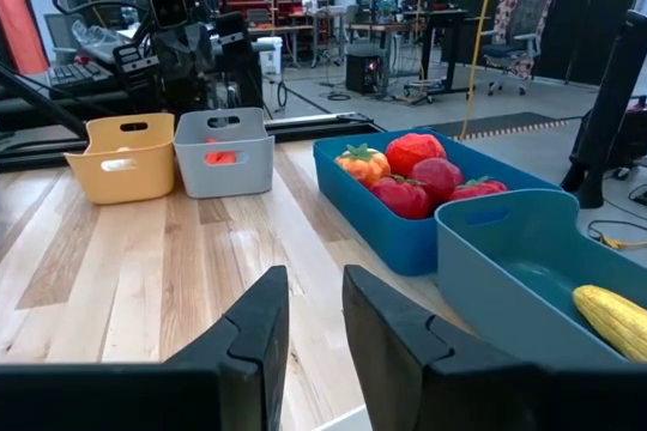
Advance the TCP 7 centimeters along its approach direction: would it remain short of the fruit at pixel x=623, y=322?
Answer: yep
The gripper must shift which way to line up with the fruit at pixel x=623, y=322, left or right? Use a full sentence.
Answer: Measured against the claw, the fruit at pixel x=623, y=322 lies right.
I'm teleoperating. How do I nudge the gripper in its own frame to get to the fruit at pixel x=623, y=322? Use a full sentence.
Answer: The TCP reaches the fruit at pixel x=623, y=322 after a tool-frame translation of 23.1 centimeters to the right, 10.7 centimeters down and 13.3 centimeters forward.
